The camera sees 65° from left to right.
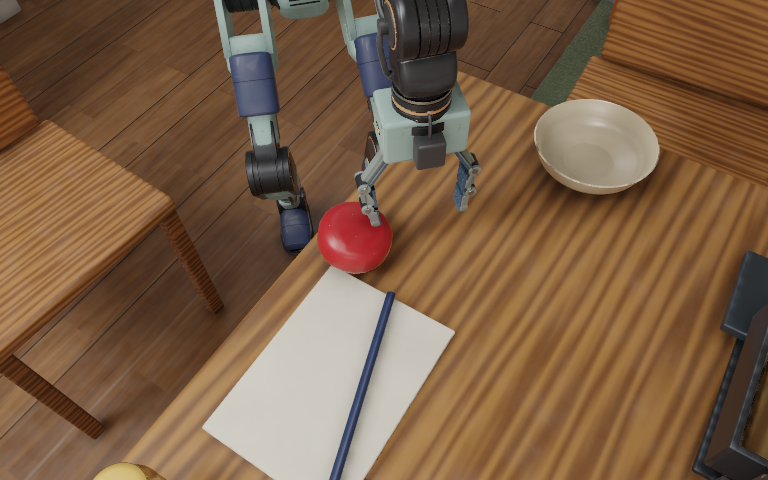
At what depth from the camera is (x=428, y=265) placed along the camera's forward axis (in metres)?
0.811

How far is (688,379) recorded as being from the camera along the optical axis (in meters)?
0.710

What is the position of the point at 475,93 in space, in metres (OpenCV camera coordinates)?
(0.153, -0.245, 1.003)

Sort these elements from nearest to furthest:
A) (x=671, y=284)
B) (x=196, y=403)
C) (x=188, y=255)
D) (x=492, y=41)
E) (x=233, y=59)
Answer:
1. (x=196, y=403)
2. (x=671, y=284)
3. (x=233, y=59)
4. (x=188, y=255)
5. (x=492, y=41)

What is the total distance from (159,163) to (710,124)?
5.072 feet

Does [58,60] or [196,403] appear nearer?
[196,403]

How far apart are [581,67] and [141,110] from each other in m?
1.525

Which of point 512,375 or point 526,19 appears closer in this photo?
point 512,375

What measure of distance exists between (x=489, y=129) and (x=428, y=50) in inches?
16.73

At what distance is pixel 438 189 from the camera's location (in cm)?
88.6

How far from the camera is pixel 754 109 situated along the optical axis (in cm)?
131.4

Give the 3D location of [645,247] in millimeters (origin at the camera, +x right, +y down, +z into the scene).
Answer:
(356, 10, 818)

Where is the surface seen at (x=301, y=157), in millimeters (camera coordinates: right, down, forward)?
(-262, -262, 1907)

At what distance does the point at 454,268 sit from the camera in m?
0.807

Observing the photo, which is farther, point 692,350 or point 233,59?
point 233,59

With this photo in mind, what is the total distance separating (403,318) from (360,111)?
1.372 meters

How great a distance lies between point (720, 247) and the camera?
2.672 feet

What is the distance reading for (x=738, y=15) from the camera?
1.193 metres

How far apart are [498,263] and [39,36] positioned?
7.400 feet

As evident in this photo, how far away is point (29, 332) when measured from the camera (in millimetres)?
1071

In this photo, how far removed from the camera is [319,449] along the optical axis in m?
0.669

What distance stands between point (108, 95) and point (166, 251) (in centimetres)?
74.7

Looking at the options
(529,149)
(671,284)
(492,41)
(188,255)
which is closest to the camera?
(671,284)
